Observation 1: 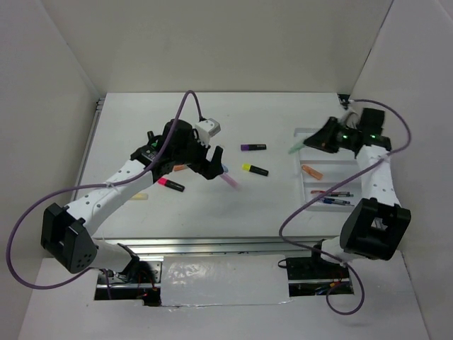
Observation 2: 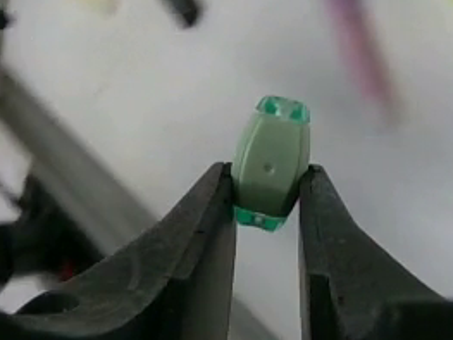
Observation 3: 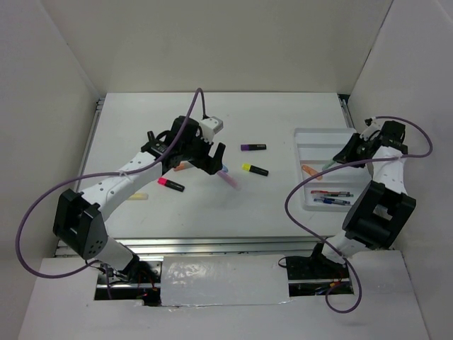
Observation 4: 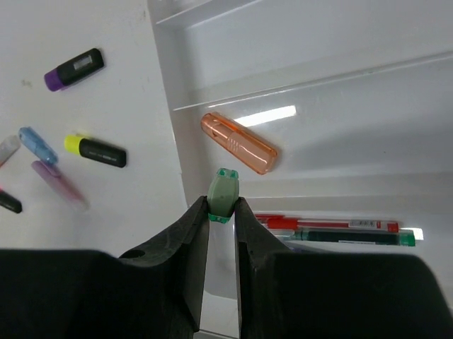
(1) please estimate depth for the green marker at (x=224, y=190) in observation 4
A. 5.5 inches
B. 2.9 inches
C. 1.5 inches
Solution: A
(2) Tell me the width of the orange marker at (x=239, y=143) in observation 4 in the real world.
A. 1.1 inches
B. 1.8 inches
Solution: A
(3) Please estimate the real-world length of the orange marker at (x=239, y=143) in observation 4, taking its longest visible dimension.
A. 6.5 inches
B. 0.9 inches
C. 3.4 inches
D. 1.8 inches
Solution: C
